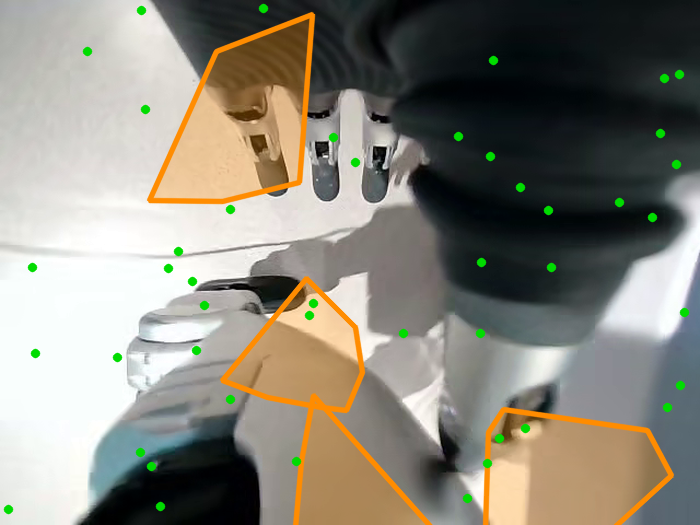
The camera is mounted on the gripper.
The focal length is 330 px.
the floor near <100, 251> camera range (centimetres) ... 59.1
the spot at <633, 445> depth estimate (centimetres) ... 45.6
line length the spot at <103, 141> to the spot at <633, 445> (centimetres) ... 92.8
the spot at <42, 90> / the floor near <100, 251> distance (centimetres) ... 27.1
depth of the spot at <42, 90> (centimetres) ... 55.5
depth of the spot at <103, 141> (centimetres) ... 57.8
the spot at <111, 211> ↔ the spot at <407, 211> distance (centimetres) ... 56.4
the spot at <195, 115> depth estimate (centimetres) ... 60.7
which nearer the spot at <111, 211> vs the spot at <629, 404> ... spot at <629, 404>
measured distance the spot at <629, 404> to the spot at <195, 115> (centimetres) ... 81.7
